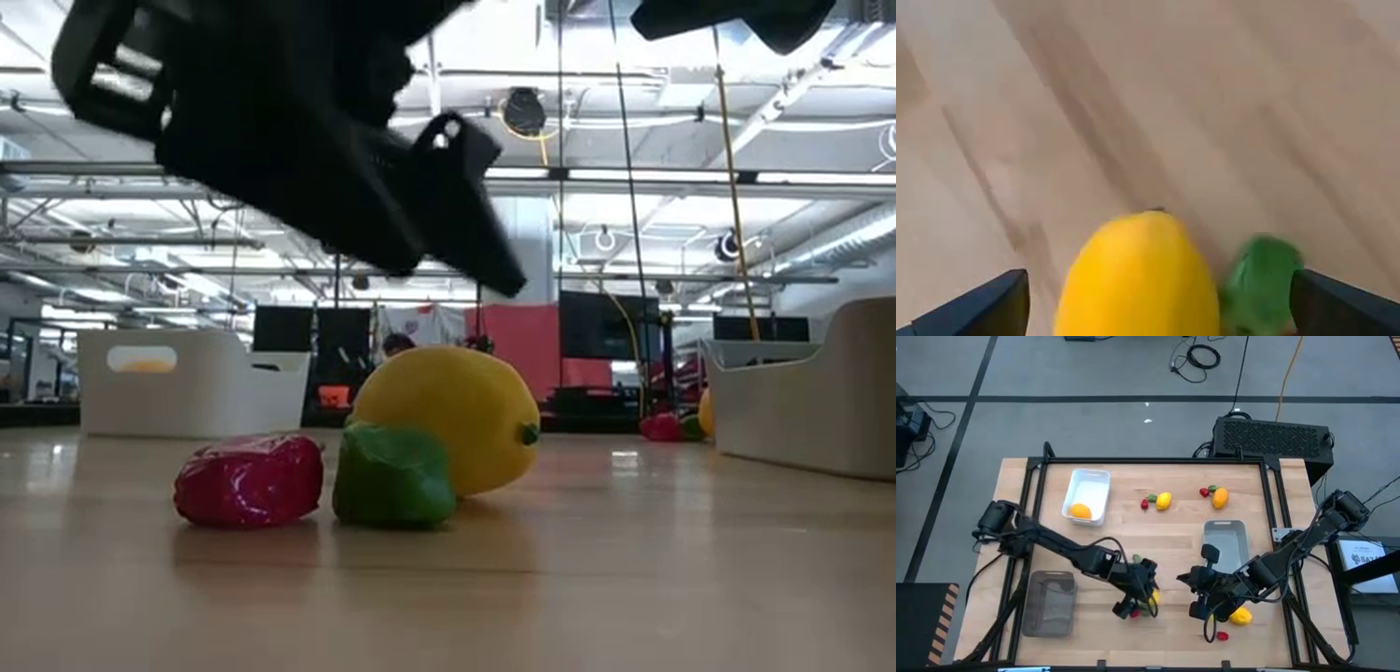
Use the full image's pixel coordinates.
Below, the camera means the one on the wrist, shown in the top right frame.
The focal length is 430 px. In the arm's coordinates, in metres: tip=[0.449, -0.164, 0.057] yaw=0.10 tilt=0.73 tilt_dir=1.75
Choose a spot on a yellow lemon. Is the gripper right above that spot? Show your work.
Yellow lemon: at (1136, 323)
Spot straight below the gripper: (1165, 303)
Error right in the picture ~ -0.009 m
Error up in the picture ~ -0.005 m
Picture right, in the arm's axes = (cos(yaw), sin(yaw)) = (cos(0.10), sin(0.10)) = (0.995, 0.100)
Picture up, in the arm's axes = (-sin(yaw), cos(yaw)) = (-0.100, 0.995)
Move = error right * picture right + error up * picture up = -0.009 * (0.995, 0.100) + (-0.005) * (-0.100, 0.995) = (-0.008, -0.006) m
Target = tip + move = (0.449, -0.164) + (-0.008, -0.006) = (0.441, -0.170) m
Length of the move = sqrt((-0.008)**2 + (-0.006)**2) = 0.010 m
Lined up (within 0.02 m)? 0.010 < 0.02, so yes
